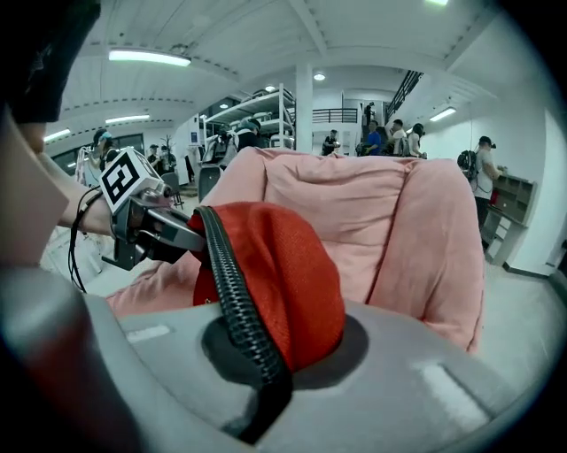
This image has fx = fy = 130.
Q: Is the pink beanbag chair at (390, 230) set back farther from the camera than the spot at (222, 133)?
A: no
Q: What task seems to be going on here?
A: A gripper seems to be handling a piece of fabric at a soft padded seat.
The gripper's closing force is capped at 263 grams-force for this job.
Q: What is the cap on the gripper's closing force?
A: 263 grams-force
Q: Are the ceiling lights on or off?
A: The ceiling lights are on.
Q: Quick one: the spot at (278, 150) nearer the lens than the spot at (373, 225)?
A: no
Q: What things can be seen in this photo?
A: There is a pink padded seat, a red fabric item with a black strip, a gripper with a black-and-white marker, shelving, a staircase railing, ceiling lights and several people.
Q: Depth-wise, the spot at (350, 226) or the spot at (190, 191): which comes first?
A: the spot at (350, 226)
